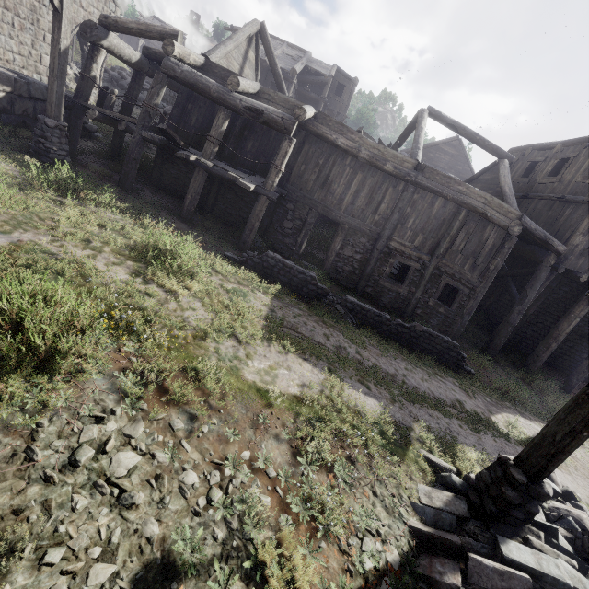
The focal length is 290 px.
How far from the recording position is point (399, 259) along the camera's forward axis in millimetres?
12633

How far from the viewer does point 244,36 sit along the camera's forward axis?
43.2ft

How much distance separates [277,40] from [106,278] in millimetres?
29169

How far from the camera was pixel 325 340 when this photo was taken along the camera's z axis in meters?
7.67

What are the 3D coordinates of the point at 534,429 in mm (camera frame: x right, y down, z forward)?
(7136, 4013, 8766)

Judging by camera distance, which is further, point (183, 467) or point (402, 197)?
point (402, 197)

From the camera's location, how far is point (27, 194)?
6730mm

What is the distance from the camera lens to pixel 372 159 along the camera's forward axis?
11.5m

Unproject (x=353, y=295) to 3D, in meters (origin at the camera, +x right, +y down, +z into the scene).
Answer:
(2.56, 0.06, 12.68)

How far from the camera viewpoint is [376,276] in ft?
42.7

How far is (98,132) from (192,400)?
17.0 m

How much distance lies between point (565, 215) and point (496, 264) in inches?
169

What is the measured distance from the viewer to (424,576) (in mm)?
3598

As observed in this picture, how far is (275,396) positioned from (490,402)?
25.0 feet

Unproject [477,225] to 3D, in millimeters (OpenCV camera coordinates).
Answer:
(7463, -2801, 12031)

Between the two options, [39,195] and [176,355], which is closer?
[176,355]

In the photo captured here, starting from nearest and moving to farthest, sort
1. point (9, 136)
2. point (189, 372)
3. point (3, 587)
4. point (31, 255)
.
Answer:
point (3, 587)
point (189, 372)
point (31, 255)
point (9, 136)

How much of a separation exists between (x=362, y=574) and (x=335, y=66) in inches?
1252

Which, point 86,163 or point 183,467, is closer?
point 183,467

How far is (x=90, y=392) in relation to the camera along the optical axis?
3.67 m

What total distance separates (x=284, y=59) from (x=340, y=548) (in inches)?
1143

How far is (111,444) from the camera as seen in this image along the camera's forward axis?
324cm

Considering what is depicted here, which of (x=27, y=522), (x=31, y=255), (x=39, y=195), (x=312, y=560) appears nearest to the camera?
(x=27, y=522)
